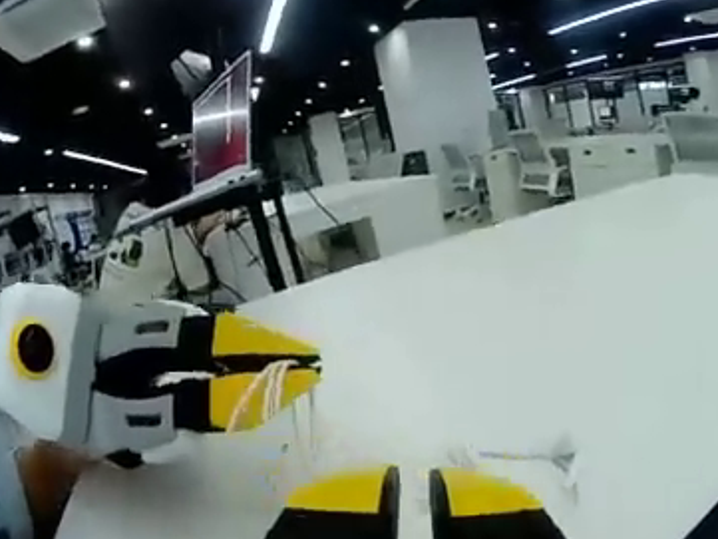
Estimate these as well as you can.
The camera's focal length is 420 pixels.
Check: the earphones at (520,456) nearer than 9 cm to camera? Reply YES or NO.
NO.
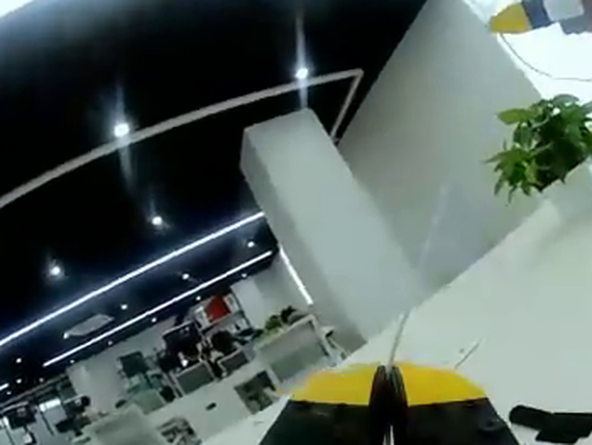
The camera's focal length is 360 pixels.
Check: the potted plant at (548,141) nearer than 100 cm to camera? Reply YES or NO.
YES.
